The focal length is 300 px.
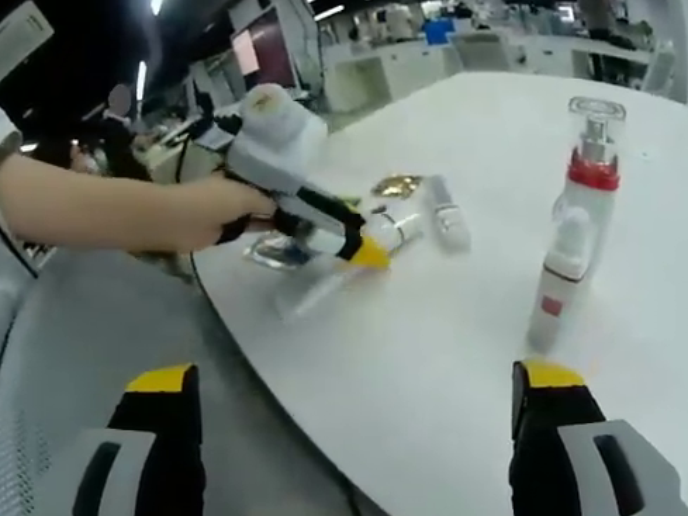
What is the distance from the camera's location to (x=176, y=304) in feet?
1.053

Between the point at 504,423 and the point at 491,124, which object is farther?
the point at 491,124

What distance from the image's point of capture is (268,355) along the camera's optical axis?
10.99 inches

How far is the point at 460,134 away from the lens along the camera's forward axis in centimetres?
51.4

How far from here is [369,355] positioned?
0.247m

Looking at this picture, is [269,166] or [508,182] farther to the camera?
[508,182]

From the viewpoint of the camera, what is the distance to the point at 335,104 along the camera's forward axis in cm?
335.3

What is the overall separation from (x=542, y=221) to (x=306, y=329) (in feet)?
0.939

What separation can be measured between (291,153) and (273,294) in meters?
0.182

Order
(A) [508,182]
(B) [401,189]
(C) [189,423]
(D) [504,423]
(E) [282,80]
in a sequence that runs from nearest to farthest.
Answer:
1. (C) [189,423]
2. (D) [504,423]
3. (A) [508,182]
4. (B) [401,189]
5. (E) [282,80]

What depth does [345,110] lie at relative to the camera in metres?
3.398

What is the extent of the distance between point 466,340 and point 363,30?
5.137 m

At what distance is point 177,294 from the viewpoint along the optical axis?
1.121 ft

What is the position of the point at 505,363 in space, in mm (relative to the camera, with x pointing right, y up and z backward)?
(123, -84, -196)

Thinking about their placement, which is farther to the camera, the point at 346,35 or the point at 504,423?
the point at 346,35

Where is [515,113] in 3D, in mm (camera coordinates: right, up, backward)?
(384, 319, -529)

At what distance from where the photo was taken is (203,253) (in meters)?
0.476

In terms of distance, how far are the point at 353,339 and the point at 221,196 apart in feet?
0.547

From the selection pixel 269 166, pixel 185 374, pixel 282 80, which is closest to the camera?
pixel 185 374

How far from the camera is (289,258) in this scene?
0.383 m

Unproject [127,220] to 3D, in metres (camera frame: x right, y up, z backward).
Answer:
(-0.161, 0.025, -0.177)

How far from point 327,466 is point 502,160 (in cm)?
45.9

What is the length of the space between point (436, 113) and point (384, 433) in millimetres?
696
